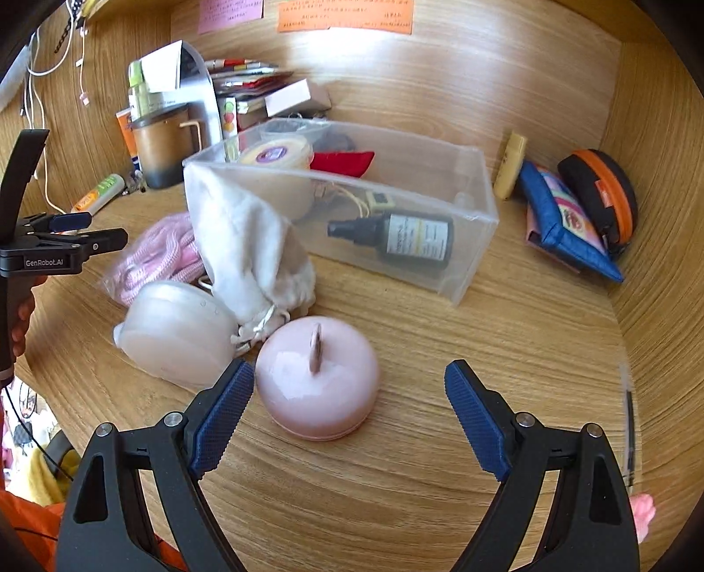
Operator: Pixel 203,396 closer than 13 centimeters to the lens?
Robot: Yes.
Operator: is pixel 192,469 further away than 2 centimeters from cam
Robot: Yes.
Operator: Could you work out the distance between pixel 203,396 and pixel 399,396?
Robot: 10.7 centimeters.
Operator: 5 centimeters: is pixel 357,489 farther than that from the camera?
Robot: Yes.
